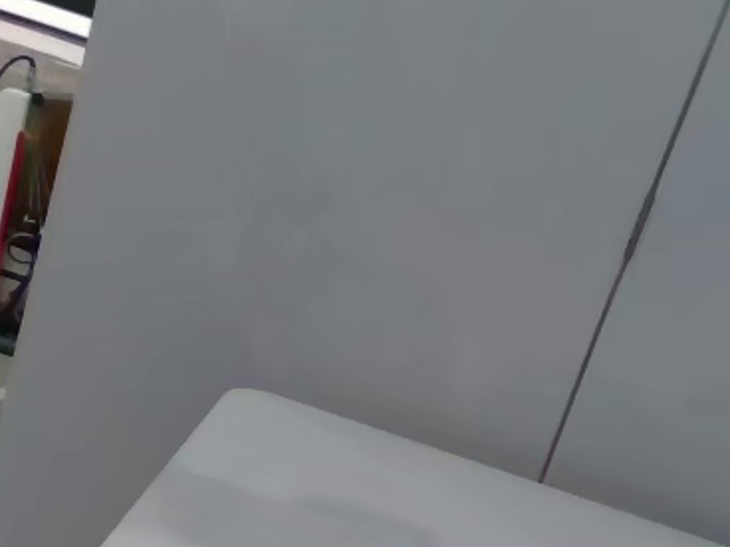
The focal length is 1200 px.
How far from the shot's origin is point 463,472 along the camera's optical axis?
0.768 m

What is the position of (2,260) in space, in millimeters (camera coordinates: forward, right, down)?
(2203, -659, -22)

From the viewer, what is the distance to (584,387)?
79.8 cm

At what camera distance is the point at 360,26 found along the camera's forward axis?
0.763 metres

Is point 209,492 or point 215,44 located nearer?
point 209,492

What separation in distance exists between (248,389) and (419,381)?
0.117 meters

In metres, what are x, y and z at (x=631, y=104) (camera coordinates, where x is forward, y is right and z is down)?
(0.754, 0.165, -0.104)

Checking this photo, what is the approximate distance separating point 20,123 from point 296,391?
144.2 centimetres

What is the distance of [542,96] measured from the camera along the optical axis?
759 millimetres

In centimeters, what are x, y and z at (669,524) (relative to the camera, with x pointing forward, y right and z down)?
(81.0, 20.7, 17.1)

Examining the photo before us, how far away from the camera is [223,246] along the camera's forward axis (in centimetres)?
80.8

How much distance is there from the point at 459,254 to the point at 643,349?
13.6 cm

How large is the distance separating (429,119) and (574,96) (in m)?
0.091

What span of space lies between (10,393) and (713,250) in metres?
0.497

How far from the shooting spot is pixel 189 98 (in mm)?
788

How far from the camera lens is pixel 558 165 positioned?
2.518 feet

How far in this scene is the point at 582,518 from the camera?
0.756m

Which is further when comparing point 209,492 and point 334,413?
point 334,413

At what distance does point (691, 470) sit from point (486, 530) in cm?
18.8

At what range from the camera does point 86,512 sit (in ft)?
2.868

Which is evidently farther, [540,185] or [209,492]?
[540,185]
